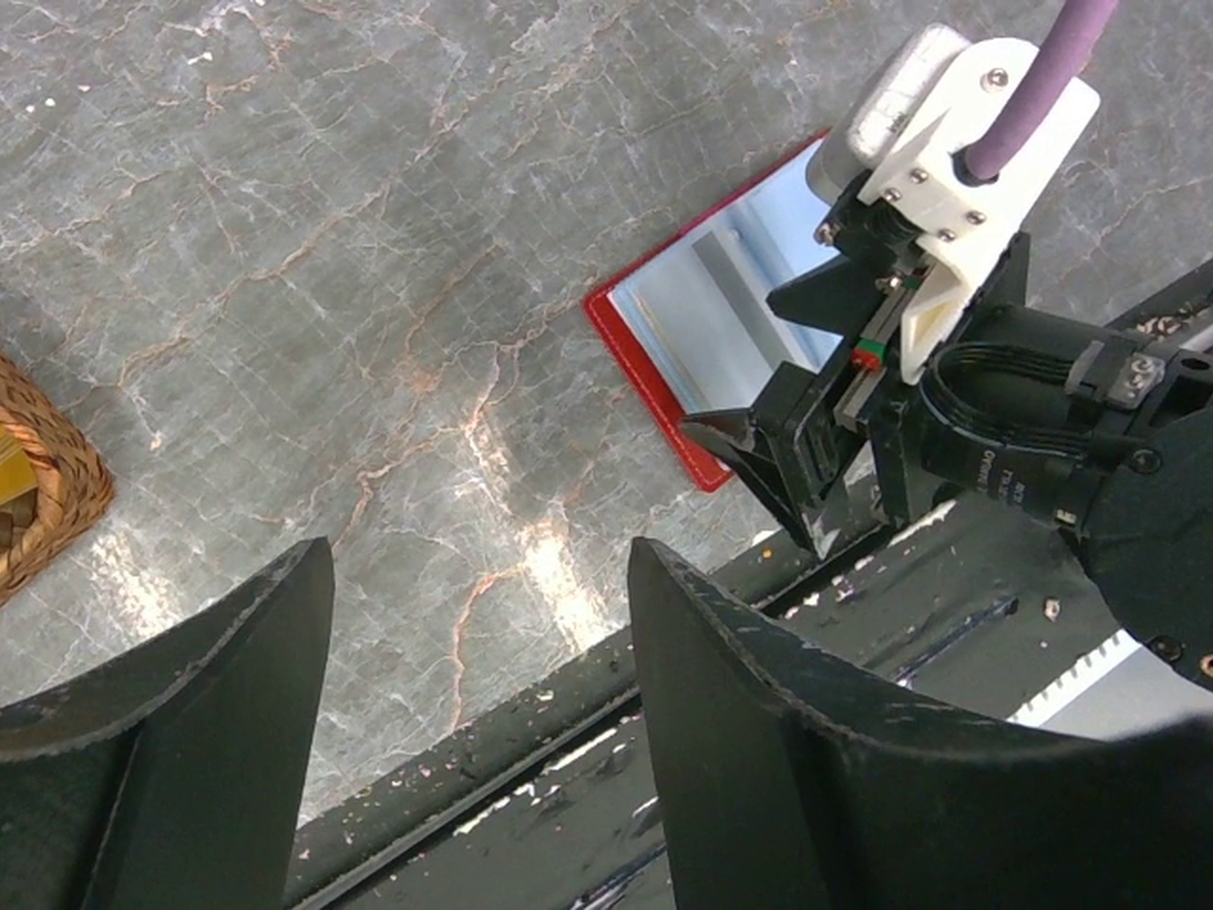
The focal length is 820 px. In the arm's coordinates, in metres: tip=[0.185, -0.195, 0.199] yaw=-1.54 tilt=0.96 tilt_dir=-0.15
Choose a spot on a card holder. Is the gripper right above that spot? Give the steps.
Card holder: pixel (669, 349)
Spot straight below the gripper: (367, 532)
Offset right in the image ~ 0.131 m
Offset up in the image ~ 0.079 m
Image right, in the arm's axes = (cos(yaw), sin(yaw)) = (cos(-1.54), sin(-1.54)) = (0.031, -1.000)
Image up, in the arm's axes = (-sin(yaw), cos(yaw)) = (1.000, 0.031)
Move = offset right * image right + offset up * image up = 0.131 * (0.031, -1.000) + 0.079 * (1.000, 0.031) = (0.083, -0.129) m
New position = tip + move = (0.185, -0.195) + (0.083, -0.129) = (0.268, -0.324) m
Length of the move = sqrt(0.083**2 + (-0.129)**2) = 0.153 m
Lined up (within 0.02 m)? 0.153 >= 0.02, so no
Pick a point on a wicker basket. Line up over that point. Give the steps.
Wicker basket: pixel (36, 436)
Spot straight below the gripper: (367, 532)
Offset right in the image ~ -0.102 m
Offset up in the image ~ 0.030 m
Image right, in the arm's axes = (cos(yaw), sin(yaw)) = (cos(-1.54), sin(-1.54)) = (0.031, -1.000)
Image up, in the arm's axes = (-sin(yaw), cos(yaw)) = (1.000, 0.031)
Move = offset right * image right + offset up * image up = -0.102 * (0.031, -1.000) + 0.030 * (1.000, 0.031) = (0.027, 0.103) m
New position = tip + move = (0.185, -0.195) + (0.027, 0.103) = (0.212, -0.092) m
Length of the move = sqrt(0.027**2 + 0.103**2) = 0.106 m
Lined up to begin with (within 0.02 m)? 0.106 >= 0.02, so no
